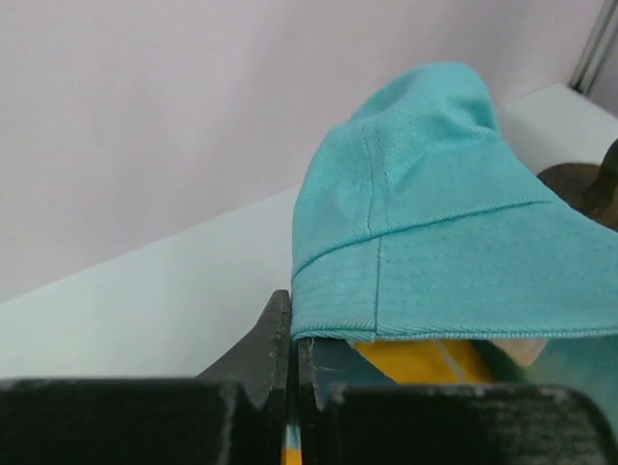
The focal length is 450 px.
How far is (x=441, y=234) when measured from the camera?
0.125 metres

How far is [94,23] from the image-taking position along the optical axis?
406mm

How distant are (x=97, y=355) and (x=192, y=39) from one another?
0.363m

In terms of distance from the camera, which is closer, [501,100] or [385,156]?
[385,156]

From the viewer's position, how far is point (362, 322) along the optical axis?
103 mm

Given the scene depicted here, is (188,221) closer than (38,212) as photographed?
No

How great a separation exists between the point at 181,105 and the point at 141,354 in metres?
0.285

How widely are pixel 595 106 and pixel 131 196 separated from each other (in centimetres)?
73.8

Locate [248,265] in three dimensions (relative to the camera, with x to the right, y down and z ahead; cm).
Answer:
(-7.8, 4.1, 58.2)

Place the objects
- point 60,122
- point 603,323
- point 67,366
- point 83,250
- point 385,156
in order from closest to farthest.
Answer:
point 603,323, point 385,156, point 60,122, point 67,366, point 83,250

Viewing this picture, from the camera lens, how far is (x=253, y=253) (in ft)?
1.951

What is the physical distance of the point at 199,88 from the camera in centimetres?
49.6

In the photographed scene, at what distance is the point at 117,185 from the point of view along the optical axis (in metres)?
0.531

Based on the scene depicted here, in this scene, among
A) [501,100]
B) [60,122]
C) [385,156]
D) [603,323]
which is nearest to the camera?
[603,323]

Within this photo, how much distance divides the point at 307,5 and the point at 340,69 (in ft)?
0.315

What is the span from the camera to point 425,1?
555 millimetres

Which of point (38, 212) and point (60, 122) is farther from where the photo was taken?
point (38, 212)

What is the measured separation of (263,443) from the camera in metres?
0.050

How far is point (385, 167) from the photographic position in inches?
5.90

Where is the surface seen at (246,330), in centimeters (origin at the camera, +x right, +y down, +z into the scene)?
(-7.3, 11.2, 52.3)

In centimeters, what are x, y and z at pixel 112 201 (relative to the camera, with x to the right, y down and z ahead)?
(-23.8, -3.8, 54.3)

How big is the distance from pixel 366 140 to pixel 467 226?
51 millimetres

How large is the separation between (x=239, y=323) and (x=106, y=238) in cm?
21.0
